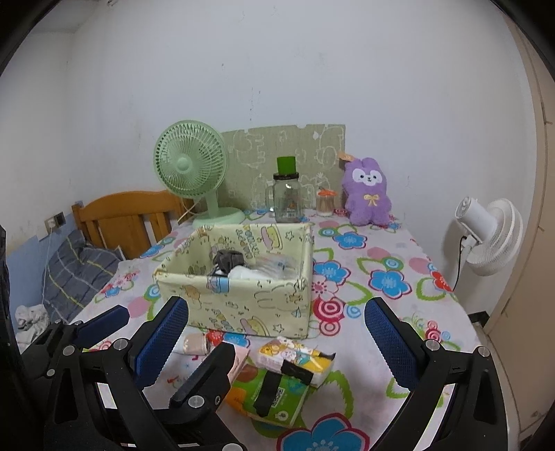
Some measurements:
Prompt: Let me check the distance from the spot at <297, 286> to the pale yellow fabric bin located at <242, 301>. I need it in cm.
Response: 6.7 centimetres

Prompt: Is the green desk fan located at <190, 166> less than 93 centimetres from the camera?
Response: yes

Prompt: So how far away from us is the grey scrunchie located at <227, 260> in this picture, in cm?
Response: 32.9 centimetres

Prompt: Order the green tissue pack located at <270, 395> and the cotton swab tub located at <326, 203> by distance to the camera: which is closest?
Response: the green tissue pack

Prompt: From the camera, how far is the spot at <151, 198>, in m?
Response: 0.765 metres

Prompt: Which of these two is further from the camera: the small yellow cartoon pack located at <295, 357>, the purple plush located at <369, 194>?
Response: the purple plush

